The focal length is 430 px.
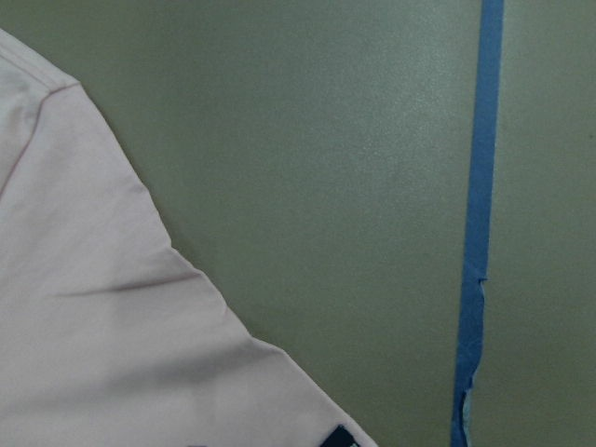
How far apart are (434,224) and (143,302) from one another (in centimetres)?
12.7

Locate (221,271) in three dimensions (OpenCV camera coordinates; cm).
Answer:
(-3.3, 2.1, 18.3)

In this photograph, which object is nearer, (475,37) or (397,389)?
(397,389)

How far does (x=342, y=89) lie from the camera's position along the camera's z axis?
0.20 metres

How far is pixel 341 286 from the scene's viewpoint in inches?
7.09

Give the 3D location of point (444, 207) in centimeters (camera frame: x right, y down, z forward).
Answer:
(6.2, -0.6, 18.4)

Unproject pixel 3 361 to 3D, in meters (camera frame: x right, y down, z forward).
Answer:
(-0.124, 0.059, 0.179)

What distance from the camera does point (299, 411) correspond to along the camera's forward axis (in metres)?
0.17

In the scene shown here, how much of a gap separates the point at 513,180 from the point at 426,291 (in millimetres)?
61

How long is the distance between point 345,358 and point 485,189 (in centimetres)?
9.3

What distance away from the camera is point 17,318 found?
0.601ft

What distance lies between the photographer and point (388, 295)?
179mm

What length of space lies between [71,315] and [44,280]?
0.02 m

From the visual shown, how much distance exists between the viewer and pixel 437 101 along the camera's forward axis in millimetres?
192

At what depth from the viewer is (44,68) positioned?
202mm

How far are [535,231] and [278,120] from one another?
120mm

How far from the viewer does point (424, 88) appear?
193 millimetres

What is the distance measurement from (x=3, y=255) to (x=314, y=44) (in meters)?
0.17

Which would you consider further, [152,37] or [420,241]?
[152,37]

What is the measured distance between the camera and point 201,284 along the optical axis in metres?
0.18
